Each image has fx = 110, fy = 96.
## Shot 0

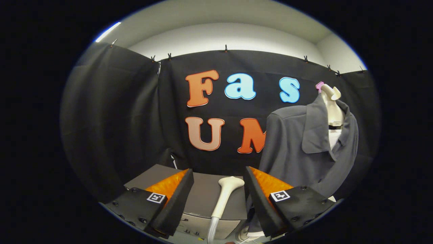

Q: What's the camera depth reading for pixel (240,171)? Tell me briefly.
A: Somewhere near 0.919 meters.
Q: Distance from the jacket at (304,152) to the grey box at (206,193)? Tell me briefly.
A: Straight line: 0.413 meters.
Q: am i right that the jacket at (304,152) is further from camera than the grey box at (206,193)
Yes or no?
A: no
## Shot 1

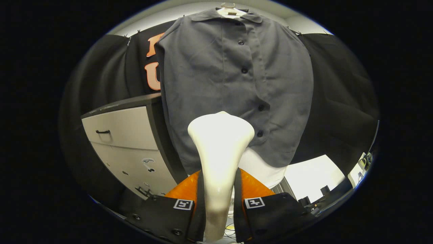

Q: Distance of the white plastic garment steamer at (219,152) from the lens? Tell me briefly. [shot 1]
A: Roughly 0.134 meters from the viewpoint.
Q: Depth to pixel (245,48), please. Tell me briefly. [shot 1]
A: It's about 0.204 meters away.
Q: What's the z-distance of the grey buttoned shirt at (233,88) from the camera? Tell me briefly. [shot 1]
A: I'd say 0.245 meters.
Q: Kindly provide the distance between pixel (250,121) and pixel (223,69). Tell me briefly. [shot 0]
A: I get 0.537 meters.
